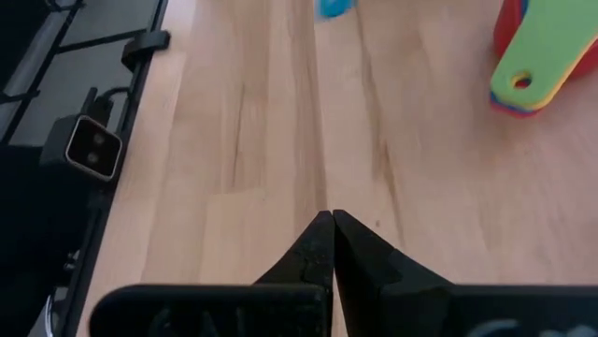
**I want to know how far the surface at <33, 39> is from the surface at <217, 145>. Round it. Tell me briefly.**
My estimate is 278 cm.

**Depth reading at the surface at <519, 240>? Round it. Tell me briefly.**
About 18 cm from the camera.

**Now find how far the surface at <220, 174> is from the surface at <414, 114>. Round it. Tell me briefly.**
It's about 16 cm.

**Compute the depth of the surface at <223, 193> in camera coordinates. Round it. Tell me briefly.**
Somewhere near 24 cm.

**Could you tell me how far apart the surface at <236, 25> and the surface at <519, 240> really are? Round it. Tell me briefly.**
approx 32 cm

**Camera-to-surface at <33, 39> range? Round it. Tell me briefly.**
I'd estimate 214 cm.

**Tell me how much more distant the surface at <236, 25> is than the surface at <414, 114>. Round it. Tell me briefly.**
Depth difference is 10 cm.

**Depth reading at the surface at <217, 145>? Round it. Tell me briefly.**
Approximately 26 cm.

